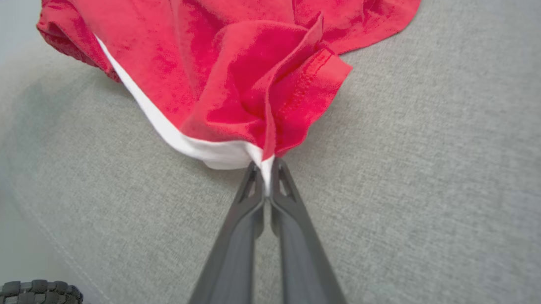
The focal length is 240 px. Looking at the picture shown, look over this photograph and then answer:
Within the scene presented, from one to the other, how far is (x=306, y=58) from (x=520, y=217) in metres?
0.115

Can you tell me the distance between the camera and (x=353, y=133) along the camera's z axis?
14.1 cm

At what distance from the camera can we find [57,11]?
17.1 centimetres

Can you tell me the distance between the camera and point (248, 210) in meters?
0.077

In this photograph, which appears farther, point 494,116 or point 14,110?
point 14,110

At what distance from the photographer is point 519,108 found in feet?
0.427

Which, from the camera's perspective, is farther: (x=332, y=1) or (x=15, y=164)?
(x=15, y=164)

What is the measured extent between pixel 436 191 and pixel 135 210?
168mm

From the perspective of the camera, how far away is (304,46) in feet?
0.359

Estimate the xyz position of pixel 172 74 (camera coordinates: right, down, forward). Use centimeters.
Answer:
(-6.0, -4.8, 14.6)

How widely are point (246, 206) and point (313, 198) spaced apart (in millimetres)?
58

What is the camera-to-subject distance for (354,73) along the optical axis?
16.5 centimetres

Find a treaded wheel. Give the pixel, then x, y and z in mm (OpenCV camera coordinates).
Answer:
(16, 299), at (-373, 219, 322)

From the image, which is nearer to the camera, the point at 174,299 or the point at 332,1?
the point at 174,299

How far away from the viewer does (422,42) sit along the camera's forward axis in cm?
17.1

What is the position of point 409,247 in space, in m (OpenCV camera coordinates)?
(0.060, 0.041, 0.109)

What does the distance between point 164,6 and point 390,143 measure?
6.93 inches

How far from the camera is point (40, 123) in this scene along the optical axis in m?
0.228
